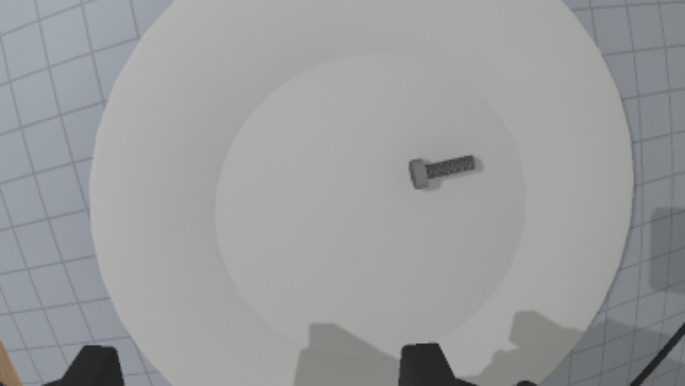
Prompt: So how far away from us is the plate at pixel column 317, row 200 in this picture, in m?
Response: ~0.190 m

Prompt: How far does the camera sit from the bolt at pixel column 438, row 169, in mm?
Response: ~183 mm

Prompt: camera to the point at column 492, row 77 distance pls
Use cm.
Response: ~18.1 cm

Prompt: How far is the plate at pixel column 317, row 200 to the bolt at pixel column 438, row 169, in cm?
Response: ~4.7 cm

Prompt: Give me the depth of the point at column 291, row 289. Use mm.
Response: ~198 mm

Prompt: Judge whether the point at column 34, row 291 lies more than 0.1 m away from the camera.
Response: yes

